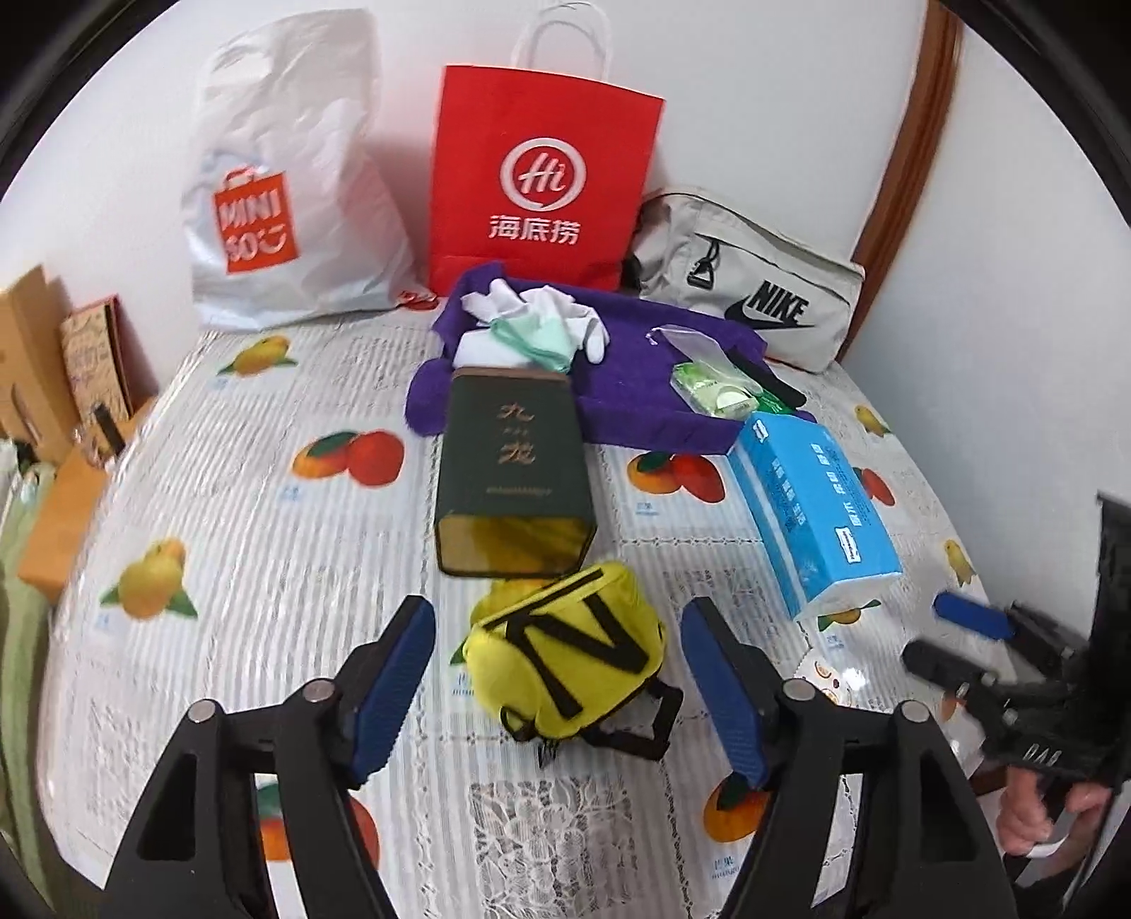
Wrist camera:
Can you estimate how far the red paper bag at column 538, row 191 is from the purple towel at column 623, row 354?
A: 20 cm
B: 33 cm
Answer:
A: 20 cm
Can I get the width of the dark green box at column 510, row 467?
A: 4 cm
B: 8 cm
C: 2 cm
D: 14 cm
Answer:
B: 8 cm
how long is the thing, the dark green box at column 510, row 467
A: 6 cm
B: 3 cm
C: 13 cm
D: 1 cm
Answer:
C: 13 cm
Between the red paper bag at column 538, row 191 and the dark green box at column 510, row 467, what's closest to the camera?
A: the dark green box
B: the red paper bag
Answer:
A: the dark green box
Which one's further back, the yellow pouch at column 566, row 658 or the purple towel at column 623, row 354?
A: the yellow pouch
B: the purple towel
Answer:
B: the purple towel
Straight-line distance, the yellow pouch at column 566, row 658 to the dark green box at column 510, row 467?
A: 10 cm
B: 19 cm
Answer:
A: 10 cm
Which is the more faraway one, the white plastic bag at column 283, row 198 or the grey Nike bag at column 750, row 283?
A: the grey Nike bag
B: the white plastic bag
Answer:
A: the grey Nike bag
